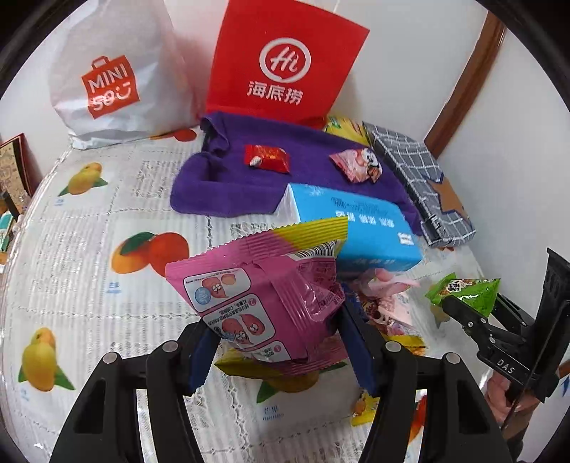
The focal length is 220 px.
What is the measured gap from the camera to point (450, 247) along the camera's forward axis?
1.184 ft

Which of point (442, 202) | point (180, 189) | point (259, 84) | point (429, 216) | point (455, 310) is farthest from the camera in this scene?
point (442, 202)

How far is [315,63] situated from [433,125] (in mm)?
538

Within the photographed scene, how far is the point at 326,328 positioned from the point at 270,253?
43 mm

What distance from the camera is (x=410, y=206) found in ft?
1.029

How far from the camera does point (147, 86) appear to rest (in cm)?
20.2

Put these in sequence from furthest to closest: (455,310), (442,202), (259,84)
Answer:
(442,202) > (259,84) > (455,310)

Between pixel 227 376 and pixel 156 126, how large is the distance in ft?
1.186

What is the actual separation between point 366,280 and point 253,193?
14.3 cm

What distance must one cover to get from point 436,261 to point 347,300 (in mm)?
317

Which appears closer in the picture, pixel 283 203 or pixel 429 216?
pixel 283 203

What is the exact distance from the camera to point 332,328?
0.326 ft

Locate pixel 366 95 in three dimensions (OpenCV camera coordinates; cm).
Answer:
(21.9, -39.0, 43.2)

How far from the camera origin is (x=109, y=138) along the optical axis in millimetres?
242

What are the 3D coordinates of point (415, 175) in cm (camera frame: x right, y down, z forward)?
(32.5, -17.4, 43.8)

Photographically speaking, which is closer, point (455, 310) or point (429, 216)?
point (455, 310)

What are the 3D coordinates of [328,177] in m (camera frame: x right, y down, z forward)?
(0.077, -0.114, 0.338)

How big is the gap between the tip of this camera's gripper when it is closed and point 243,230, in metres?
0.121

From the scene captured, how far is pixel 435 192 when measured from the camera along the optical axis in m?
0.438

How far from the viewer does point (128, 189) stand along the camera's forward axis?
0.710ft

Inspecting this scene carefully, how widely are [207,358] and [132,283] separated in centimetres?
13.2

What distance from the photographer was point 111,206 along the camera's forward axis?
7.73 inches

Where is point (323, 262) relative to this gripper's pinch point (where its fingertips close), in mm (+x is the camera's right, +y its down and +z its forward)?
(21, -27, -23)

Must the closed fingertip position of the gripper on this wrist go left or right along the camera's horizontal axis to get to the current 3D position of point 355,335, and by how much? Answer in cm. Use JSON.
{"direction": "right", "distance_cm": 3.1}

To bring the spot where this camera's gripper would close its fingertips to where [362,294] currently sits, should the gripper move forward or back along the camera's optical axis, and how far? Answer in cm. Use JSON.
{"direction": "forward", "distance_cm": 6.5}

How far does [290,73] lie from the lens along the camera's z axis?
0.277 metres

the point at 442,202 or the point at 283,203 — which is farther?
the point at 442,202
